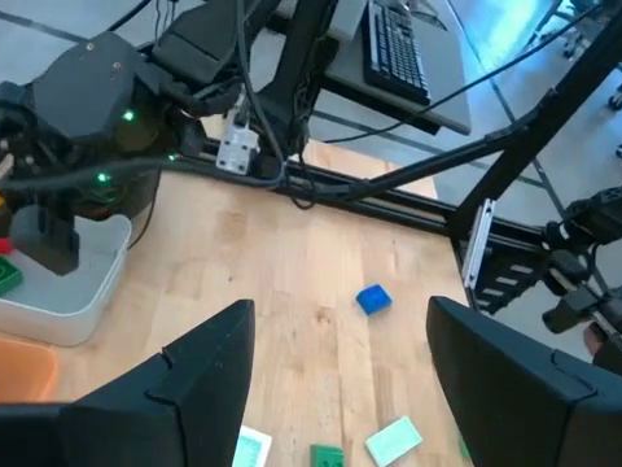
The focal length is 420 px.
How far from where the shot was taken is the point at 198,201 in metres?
0.629

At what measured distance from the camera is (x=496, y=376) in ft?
0.244

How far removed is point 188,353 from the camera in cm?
7.3

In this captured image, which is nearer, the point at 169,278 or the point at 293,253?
the point at 169,278

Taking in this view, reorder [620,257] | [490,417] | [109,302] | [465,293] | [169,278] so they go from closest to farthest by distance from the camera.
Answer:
[490,417] < [109,302] < [169,278] < [465,293] < [620,257]

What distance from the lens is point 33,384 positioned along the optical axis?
377mm

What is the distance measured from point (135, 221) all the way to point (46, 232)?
0.860 feet

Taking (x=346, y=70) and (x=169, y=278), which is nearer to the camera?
(x=169, y=278)

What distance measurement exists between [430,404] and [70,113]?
509 millimetres

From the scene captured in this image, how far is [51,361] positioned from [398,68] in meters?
0.870

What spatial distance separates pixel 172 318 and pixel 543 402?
0.483 m

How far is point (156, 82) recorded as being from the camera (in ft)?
1.034

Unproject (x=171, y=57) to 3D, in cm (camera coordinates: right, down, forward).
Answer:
(-11.2, -14.2, 33.6)

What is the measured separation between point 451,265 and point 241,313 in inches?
27.16

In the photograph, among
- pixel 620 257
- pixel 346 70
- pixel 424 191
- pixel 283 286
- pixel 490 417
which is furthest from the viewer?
pixel 620 257

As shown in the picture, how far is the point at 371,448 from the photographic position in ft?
1.523

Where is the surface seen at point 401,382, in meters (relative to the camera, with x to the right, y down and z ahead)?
(0.117, 0.193, 0.547)

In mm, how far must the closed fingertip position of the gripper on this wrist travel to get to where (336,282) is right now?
513

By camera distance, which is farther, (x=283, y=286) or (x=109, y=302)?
(x=283, y=286)

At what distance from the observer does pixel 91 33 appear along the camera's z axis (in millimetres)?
2352

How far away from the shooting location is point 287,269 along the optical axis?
60.5 centimetres

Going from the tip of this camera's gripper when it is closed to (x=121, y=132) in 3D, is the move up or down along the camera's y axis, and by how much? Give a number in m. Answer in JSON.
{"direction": "up", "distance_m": 0.090}

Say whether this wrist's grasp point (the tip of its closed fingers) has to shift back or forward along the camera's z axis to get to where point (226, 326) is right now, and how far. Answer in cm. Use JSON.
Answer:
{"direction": "back", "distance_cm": 2.3}

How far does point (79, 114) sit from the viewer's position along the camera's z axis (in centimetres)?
27.0

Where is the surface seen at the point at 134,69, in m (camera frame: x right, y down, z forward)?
(-0.122, -0.113, 0.285)

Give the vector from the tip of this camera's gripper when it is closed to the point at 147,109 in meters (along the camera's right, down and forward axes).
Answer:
(-0.127, -0.111, 0.195)

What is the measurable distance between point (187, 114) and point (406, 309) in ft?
1.405
